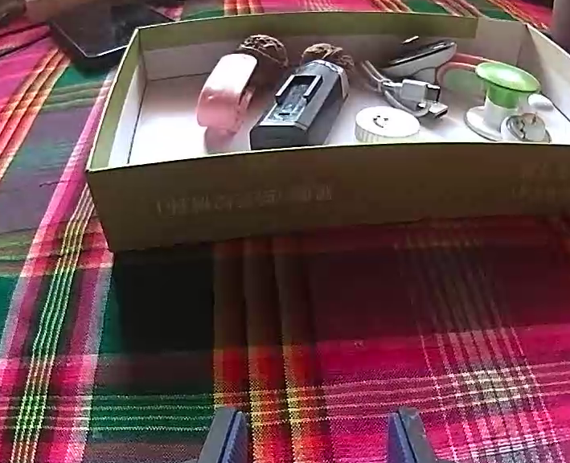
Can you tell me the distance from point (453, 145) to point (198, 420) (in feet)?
0.389

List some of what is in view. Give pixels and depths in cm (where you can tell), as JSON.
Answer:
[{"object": "white round disc", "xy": [381, 126], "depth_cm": 21.7}, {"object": "shallow green cardboard box", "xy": [365, 190], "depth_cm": 16.8}, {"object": "dark phone", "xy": [104, 34], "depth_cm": 33.0}, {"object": "silver cable plug", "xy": [409, 94]}, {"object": "pink case", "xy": [226, 94], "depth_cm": 21.3}]

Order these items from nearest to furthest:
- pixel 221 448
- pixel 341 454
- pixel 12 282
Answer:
pixel 221 448 → pixel 341 454 → pixel 12 282

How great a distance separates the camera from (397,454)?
3.83 inches

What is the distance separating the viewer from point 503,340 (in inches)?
5.63

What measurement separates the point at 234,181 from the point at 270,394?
0.068 m

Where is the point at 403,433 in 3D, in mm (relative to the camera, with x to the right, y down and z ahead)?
(26, 44, 99)

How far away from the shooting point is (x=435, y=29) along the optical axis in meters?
0.274

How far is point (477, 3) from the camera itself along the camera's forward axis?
1.430ft

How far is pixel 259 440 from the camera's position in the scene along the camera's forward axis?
0.122m

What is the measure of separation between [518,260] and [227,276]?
0.345 feet

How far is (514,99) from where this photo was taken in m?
0.216

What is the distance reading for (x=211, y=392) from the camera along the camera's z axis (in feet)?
0.436

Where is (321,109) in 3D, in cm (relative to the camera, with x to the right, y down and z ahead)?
(1.5, -5.2, 20.7)

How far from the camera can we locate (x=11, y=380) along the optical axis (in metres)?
0.136

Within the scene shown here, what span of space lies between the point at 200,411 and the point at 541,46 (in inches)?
11.08

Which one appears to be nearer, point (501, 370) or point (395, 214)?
point (501, 370)

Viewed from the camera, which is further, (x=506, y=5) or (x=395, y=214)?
(x=506, y=5)
